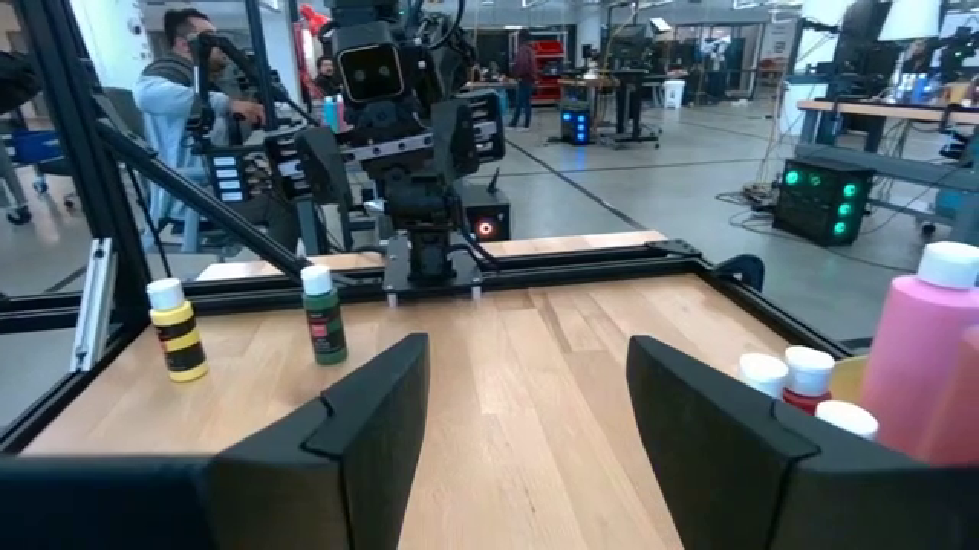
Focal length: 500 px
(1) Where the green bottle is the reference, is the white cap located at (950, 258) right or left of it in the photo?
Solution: right
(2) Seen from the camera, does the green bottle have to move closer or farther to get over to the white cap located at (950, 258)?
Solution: closer
